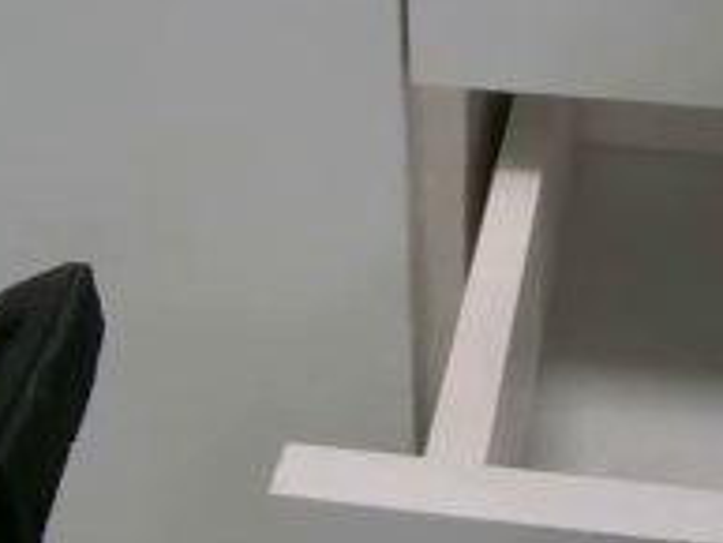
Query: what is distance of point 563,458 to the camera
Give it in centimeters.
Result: Roughly 52.2 cm
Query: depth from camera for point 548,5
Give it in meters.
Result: Roughly 0.408 m
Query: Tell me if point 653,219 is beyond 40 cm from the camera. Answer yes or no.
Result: Yes
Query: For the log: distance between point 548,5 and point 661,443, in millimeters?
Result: Roughly 213 mm
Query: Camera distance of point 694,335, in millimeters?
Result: Roughly 578 mm
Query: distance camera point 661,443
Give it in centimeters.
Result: Roughly 52.7 cm
